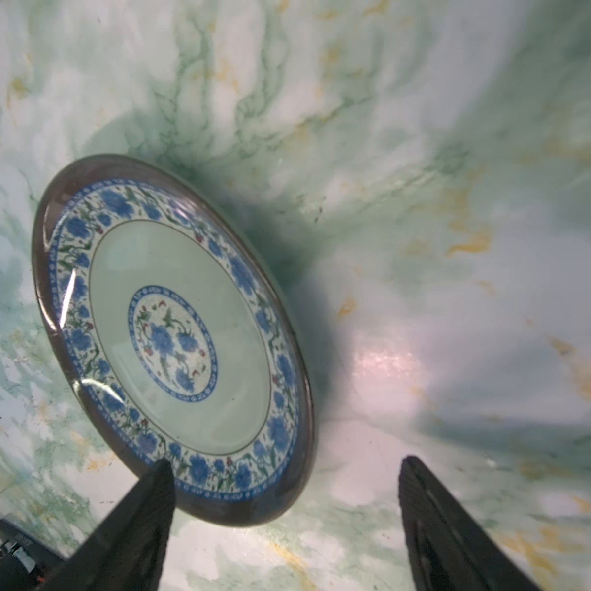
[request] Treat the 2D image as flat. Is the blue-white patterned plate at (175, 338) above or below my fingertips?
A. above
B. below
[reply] A.
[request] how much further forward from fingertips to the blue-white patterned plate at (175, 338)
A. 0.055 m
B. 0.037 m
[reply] A.
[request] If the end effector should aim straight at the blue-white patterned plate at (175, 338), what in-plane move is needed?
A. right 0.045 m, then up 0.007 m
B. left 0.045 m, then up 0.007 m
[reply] B.
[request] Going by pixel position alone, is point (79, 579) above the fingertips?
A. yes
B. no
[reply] B.
